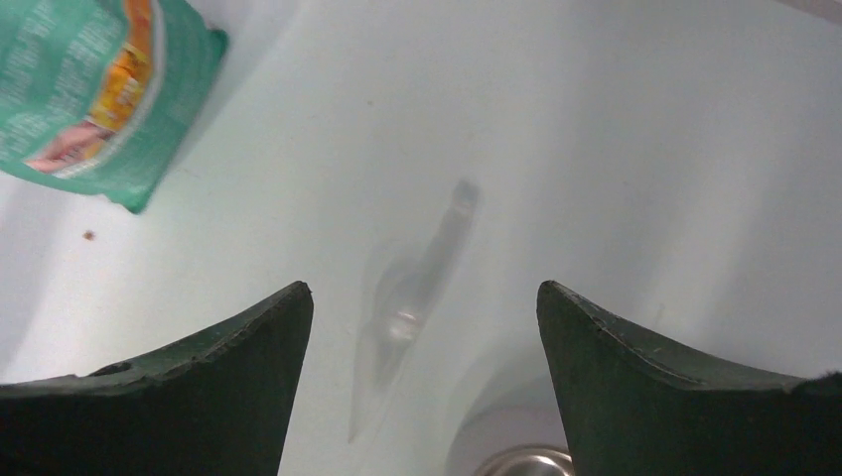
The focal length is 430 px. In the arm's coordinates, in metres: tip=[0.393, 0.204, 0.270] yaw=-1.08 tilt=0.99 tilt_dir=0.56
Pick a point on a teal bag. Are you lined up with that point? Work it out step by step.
Teal bag: at (109, 61)
Going straight down, the gripper lands at: (458, 285)
Error right in the image ≈ -0.227 m
Error up in the image ≈ 0.156 m
Image right, in the arm's axes = (cos(yaw), sin(yaw)) = (cos(-1.08), sin(-1.08)) = (0.471, -0.882)
Image up, in the arm's axes = (-sin(yaw), cos(yaw)) = (0.882, 0.471)
Move = error right * image right + error up * image up = -0.227 * (0.471, -0.882) + 0.156 * (0.882, 0.471) = (0.031, 0.274) m
Goal = tip + move = (0.393, 0.204) + (0.031, 0.274) = (0.424, 0.478) m
Length of the move = sqrt(0.031^2 + 0.274^2) = 0.276 m
Lined up (within 0.02 m)? 0.276 >= 0.02, so no
